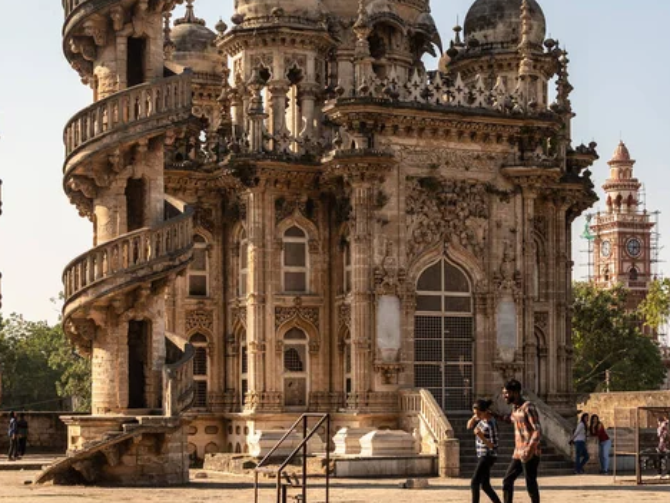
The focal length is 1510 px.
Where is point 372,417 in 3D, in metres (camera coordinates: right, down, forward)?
(0.87, 3.81, 34.68)

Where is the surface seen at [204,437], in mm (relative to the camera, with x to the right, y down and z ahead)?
(-3288, 4672, 37831)

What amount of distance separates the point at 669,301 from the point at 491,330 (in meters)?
15.7

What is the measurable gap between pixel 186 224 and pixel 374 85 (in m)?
8.82

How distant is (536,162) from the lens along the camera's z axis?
36.7m

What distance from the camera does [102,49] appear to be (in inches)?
1148

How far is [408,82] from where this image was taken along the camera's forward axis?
1431 inches

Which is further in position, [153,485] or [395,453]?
[395,453]

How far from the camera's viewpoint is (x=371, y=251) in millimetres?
35052

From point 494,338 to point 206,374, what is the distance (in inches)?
293

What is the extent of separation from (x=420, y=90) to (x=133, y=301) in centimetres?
1107

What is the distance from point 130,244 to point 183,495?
5.27 meters

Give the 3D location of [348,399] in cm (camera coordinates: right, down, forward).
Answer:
(32, 346, 3542)

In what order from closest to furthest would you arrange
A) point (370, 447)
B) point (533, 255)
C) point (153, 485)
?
point (153, 485) < point (370, 447) < point (533, 255)

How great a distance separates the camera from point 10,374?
79591 millimetres

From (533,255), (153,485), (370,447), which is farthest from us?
(533,255)

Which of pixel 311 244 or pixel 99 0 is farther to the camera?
pixel 311 244

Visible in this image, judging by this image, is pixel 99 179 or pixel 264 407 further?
pixel 264 407

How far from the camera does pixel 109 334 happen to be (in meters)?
28.1

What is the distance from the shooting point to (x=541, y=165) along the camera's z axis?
36.6m

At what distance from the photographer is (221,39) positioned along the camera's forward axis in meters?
39.2

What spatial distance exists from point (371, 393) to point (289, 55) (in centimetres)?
917

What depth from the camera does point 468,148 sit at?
36466 mm
